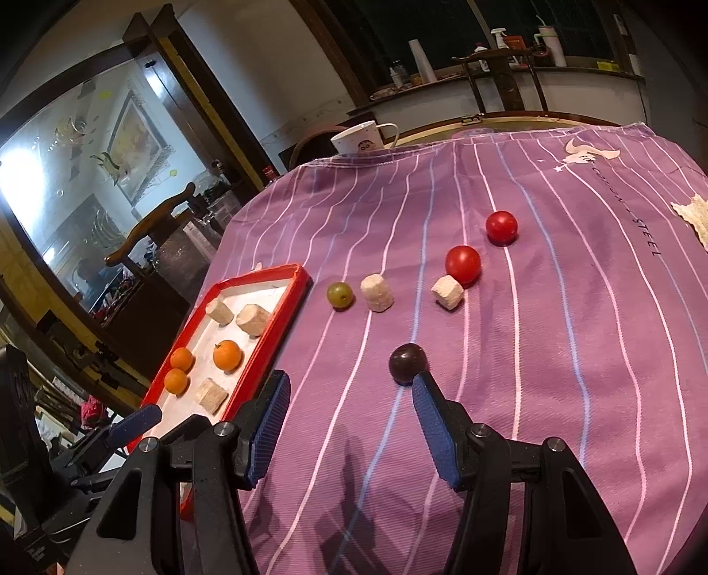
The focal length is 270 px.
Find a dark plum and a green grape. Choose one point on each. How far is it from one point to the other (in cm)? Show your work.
Dark plum: at (407, 363), depth ~ 16.9 cm
Green grape: at (340, 294), depth ~ 25.4 cm
Gap in the image plane ~ 6.6 cm
Depth gap = 25.4 - 16.9 = 8.5 cm
Straight-line distance = sqrt(gap in the image plane**2 + depth gap**2) = sqrt(6.6**2 + 8.5**2) = 10.8 cm
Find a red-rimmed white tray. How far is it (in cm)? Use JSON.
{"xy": [261, 356], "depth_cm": 23.6}
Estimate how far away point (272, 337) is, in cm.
25.0
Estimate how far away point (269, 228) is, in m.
0.47
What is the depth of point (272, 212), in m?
0.51
